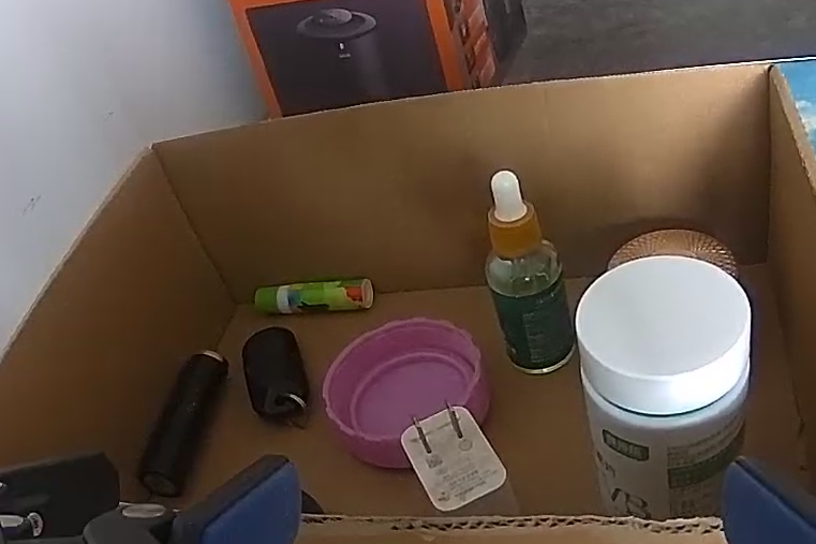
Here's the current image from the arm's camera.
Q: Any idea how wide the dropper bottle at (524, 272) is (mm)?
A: 32
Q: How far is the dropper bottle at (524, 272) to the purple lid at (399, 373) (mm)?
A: 85
